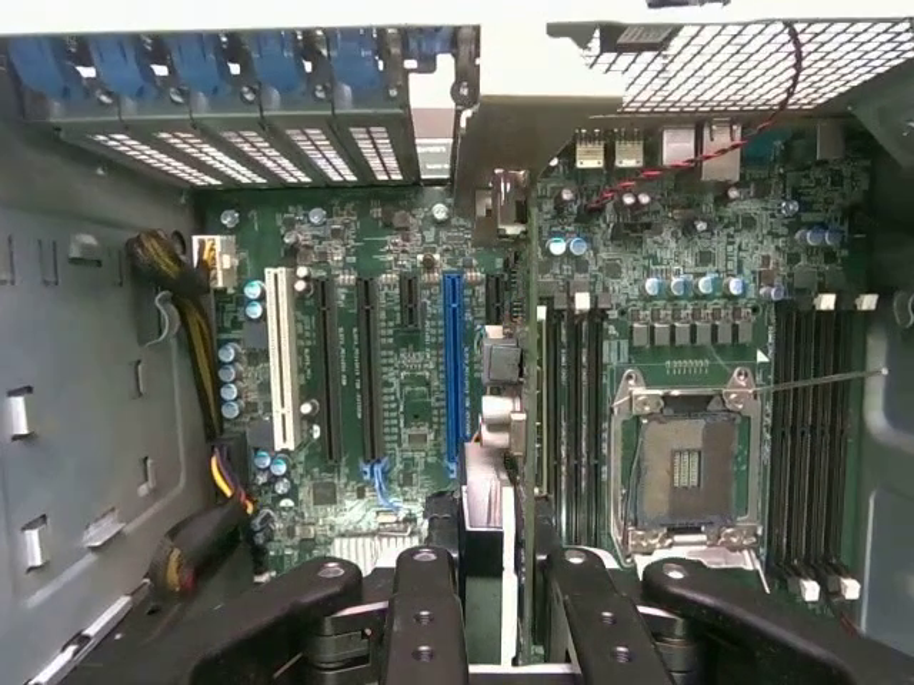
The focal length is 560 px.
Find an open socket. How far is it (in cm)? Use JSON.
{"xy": [687, 464], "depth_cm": 28.2}
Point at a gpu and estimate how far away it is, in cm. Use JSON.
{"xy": [487, 528], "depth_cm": 12.1}
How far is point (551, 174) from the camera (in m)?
0.267
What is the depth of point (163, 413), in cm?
23.5
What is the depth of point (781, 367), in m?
0.276
